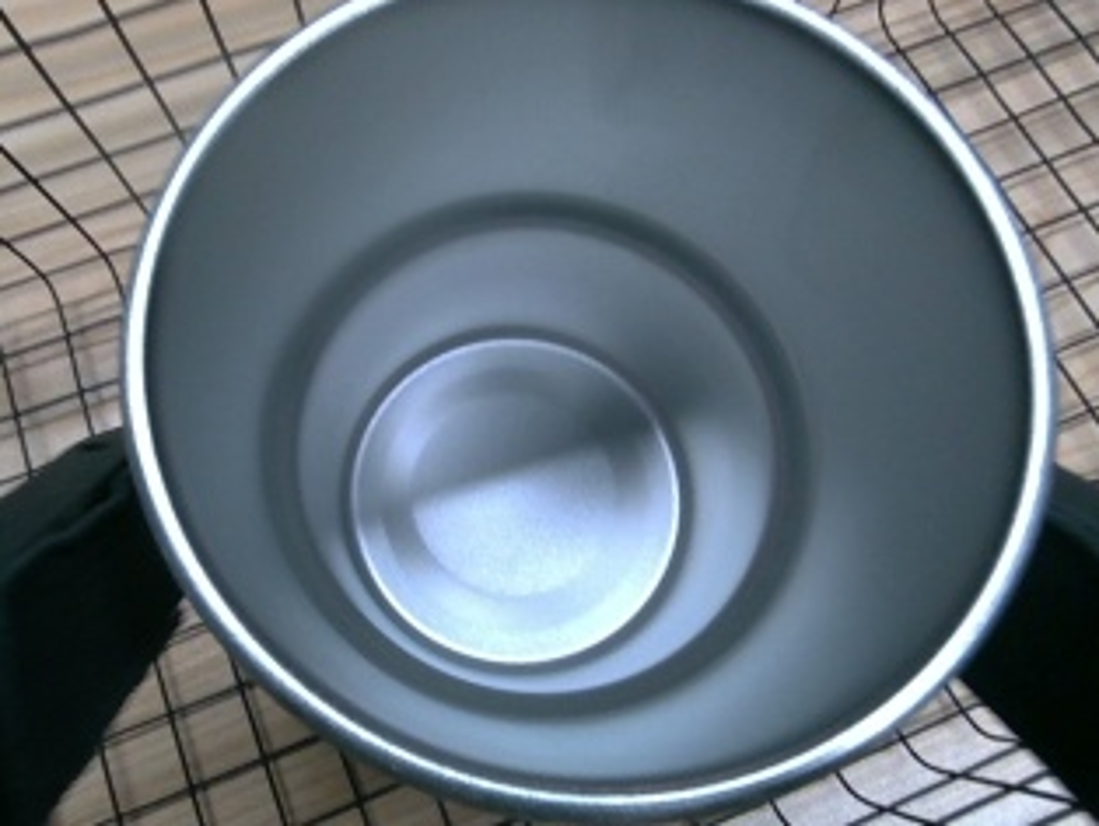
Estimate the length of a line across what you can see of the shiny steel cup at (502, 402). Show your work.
Real size ≈ 7.2 cm
Opposite edges: (127, 402), (1048, 402)
Size in pixels = 1048 - 127 = 921 px
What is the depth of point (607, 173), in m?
0.098
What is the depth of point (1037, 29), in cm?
17.6
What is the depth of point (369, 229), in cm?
9.9
